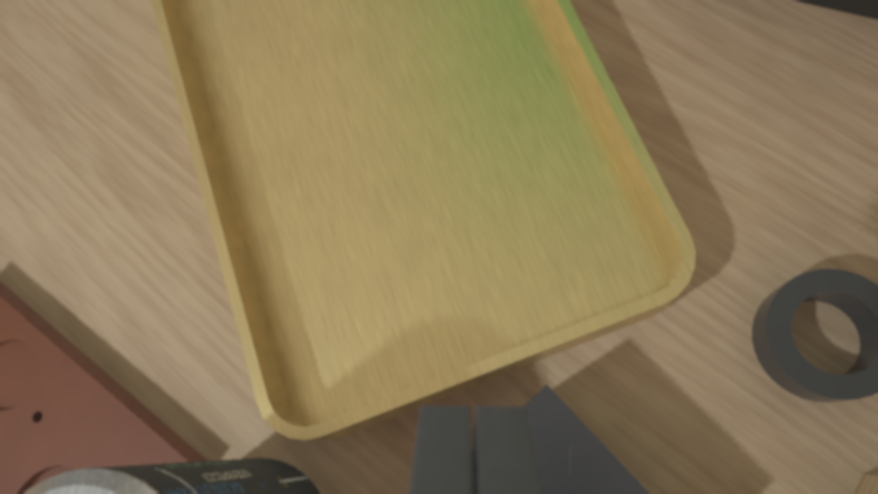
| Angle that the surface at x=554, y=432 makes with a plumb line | 90° |
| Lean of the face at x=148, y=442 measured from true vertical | 90° |
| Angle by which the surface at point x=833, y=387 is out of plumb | 90° |
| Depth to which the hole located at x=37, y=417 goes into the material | 0.5cm |
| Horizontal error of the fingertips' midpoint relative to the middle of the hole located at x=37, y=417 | 21.1cm |
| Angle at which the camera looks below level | 72° |
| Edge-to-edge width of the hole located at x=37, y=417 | 0.5cm |
